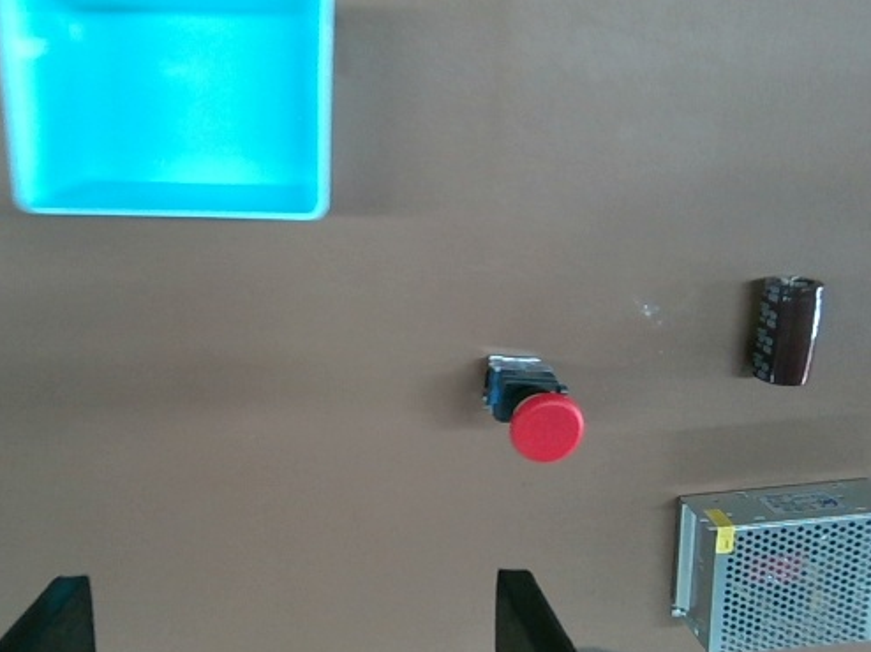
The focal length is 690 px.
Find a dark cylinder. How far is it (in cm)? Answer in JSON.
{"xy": [781, 349], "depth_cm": 39.8}
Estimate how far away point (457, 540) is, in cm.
45.6
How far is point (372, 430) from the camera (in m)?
0.432
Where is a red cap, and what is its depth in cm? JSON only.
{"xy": [545, 427], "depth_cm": 35.1}
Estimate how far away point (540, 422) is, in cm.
35.0
